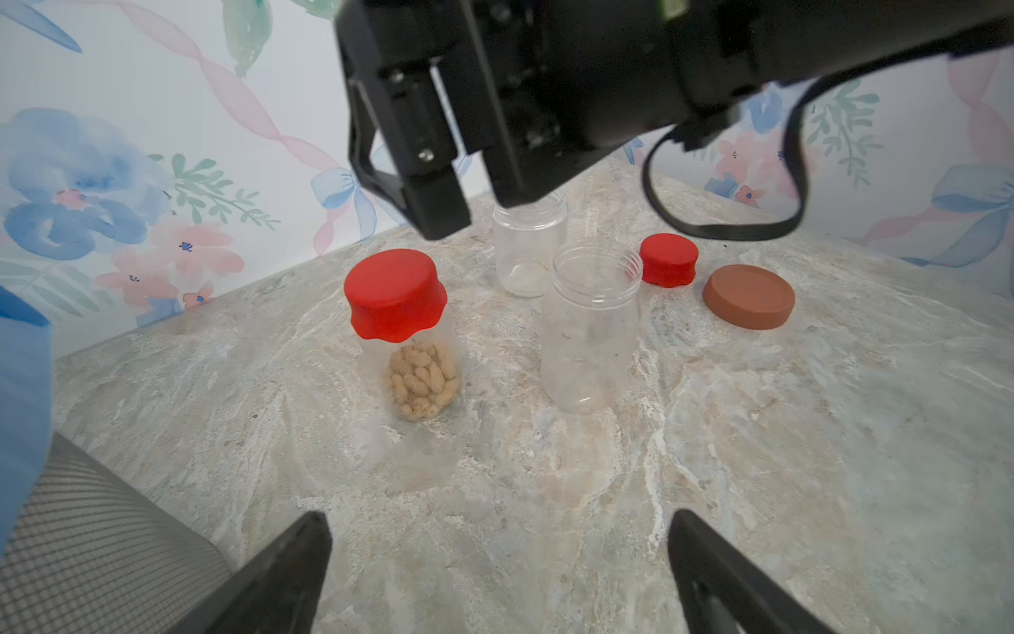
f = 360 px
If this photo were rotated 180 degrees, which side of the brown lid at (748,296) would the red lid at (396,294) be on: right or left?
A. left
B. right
B. right
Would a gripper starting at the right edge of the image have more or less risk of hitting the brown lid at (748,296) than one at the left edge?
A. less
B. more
B. more
